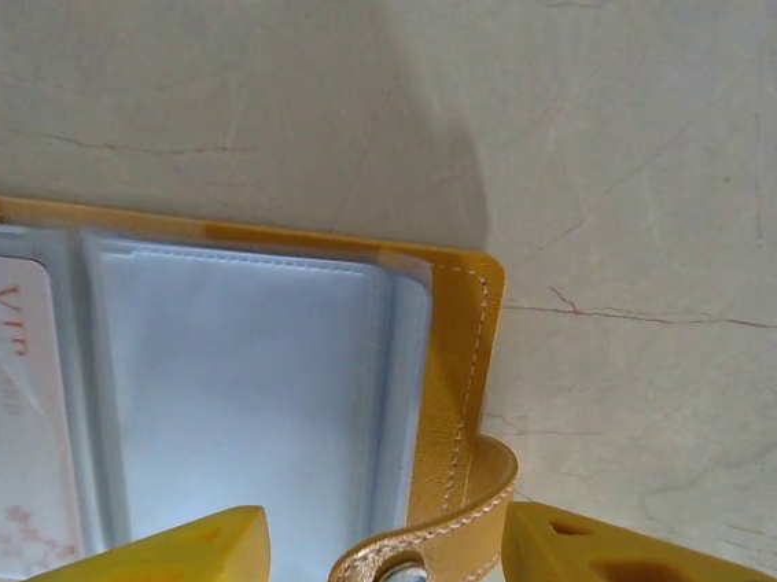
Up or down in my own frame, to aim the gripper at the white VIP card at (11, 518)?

down

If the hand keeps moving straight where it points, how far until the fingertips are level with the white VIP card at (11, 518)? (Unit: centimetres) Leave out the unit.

3

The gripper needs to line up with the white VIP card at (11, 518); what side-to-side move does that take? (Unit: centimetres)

left: 9

